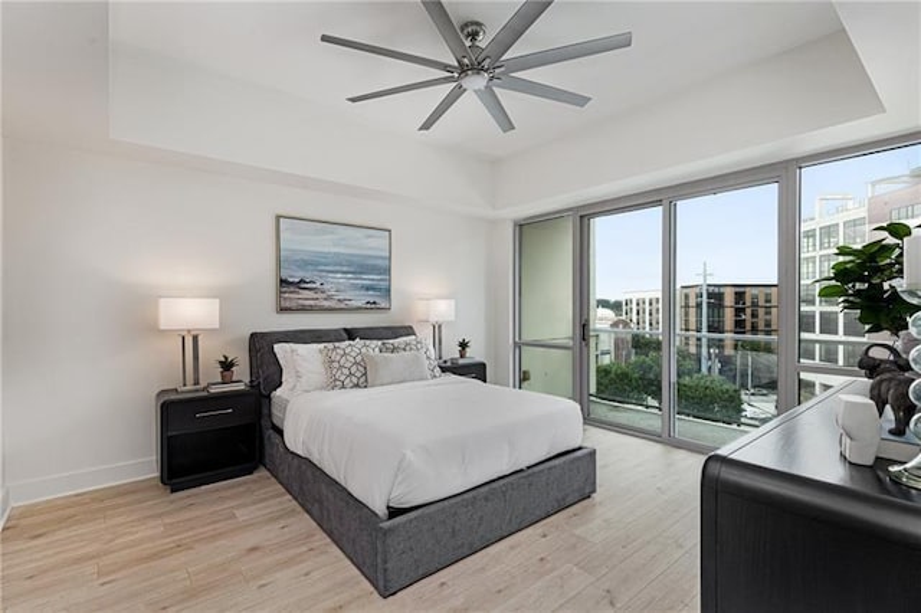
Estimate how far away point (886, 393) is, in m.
1.117
